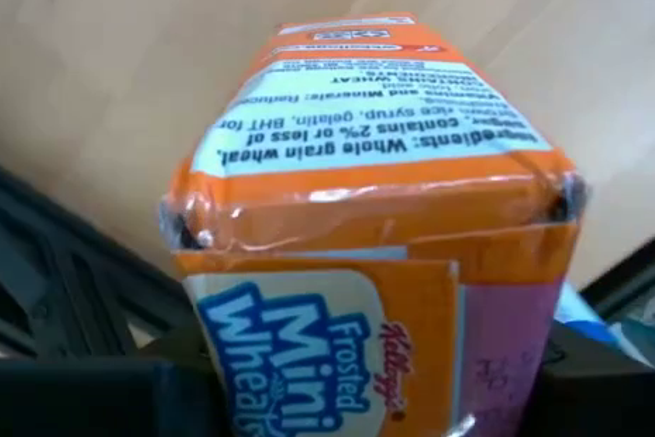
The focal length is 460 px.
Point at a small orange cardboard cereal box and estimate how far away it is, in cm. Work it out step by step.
Pixel: (372, 202)
Endpoints: (162, 225), (578, 225)
Size in the image = 578 − 162 = 416 px
True size ≈ 4.1 cm
Distance = focal length × true size ÷ size in the image = 460 × 4.1 ÷ 416 = 4.5 cm
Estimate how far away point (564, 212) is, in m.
0.042
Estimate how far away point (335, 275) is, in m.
0.045
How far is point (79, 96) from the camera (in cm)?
18.3
